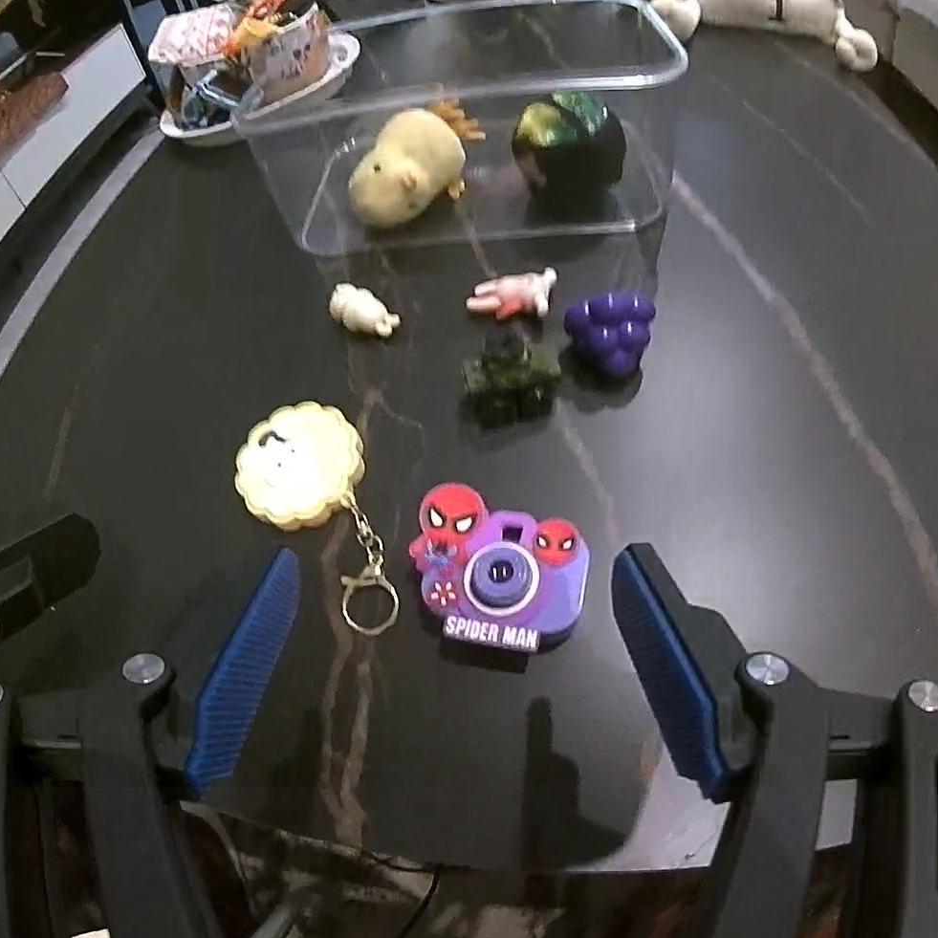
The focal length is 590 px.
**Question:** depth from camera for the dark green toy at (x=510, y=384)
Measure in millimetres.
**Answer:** 232mm

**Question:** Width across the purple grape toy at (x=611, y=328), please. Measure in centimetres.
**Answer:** 3.7cm

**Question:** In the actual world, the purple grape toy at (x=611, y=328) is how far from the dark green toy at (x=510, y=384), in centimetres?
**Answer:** 4.8cm

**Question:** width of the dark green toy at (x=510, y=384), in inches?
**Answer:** 1.5in

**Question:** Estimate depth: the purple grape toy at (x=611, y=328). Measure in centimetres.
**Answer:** 23.3cm

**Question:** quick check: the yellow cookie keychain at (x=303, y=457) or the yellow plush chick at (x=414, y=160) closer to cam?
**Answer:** the yellow cookie keychain

